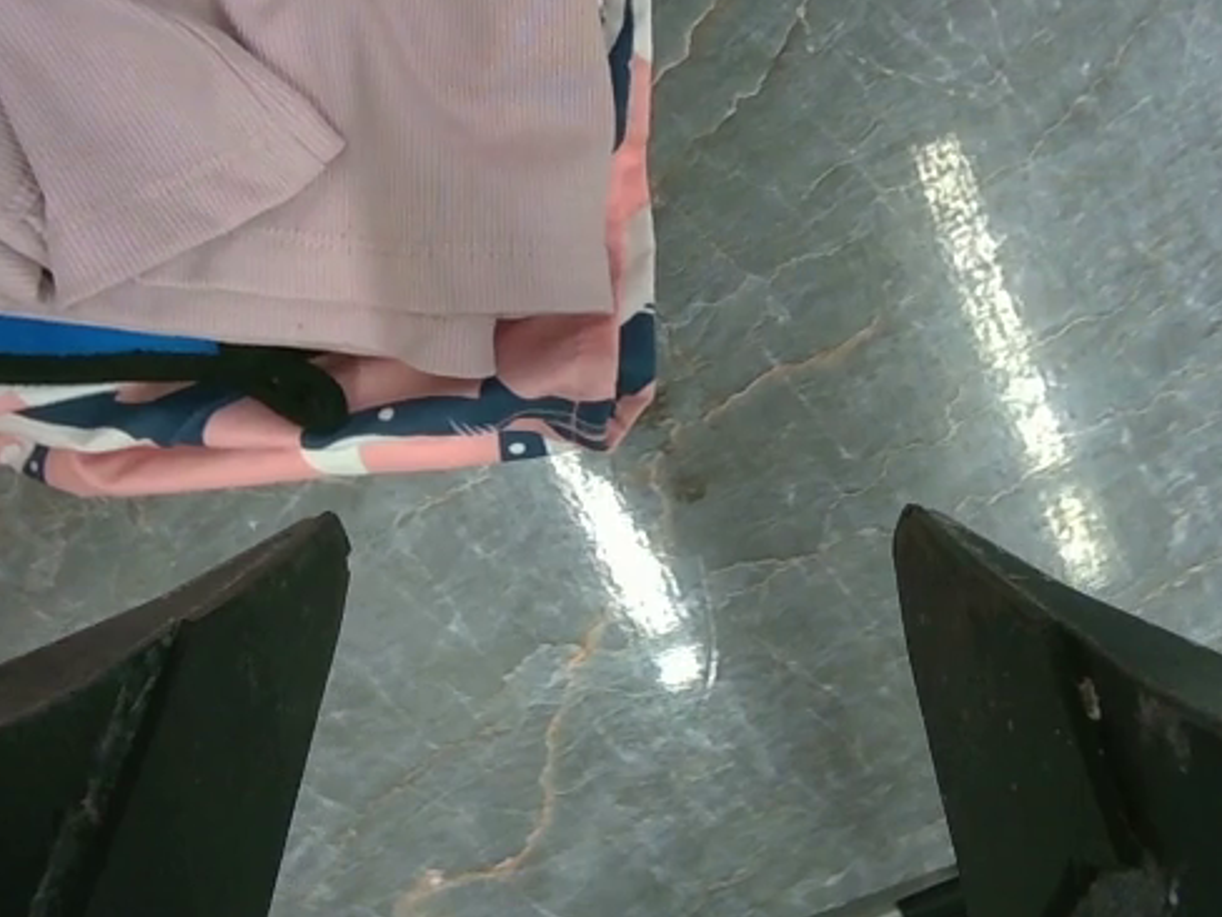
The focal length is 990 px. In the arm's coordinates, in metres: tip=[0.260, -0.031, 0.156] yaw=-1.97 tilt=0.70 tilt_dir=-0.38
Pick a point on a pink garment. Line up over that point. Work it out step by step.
Pink garment: at (156, 73)
Spot straight below the gripper: (633, 395)
Error right in the image: about -0.107 m
Error up in the image: about 0.081 m
Image right, in the arm's axes = (cos(yaw), sin(yaw)) = (cos(-1.97), sin(-1.97)) = (-0.389, -0.921)
Image up, in the arm's axes = (-sin(yaw), cos(yaw)) = (0.921, -0.389)
Move = error right * image right + error up * image up = -0.107 * (-0.389, -0.921) + 0.081 * (0.921, -0.389) = (0.116, 0.067) m
New position = tip + move = (0.260, -0.031) + (0.116, 0.067) = (0.376, 0.036) m
Length of the move = sqrt(0.116^2 + 0.067^2) = 0.134 m
Lined up before the move (within 0.02 m)? 0.134 >= 0.02, so no
